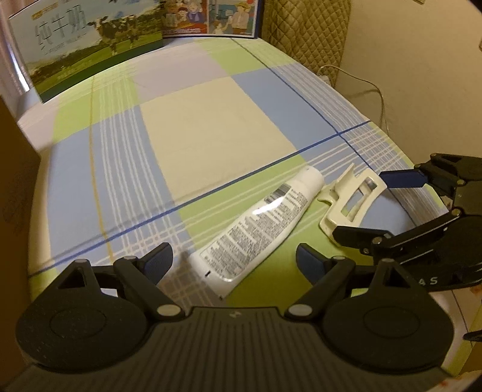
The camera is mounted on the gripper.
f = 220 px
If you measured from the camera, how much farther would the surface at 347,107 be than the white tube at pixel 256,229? 4.5 in.
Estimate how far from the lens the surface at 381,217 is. 7.8 in.
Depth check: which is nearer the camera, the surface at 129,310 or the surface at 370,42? The surface at 129,310.
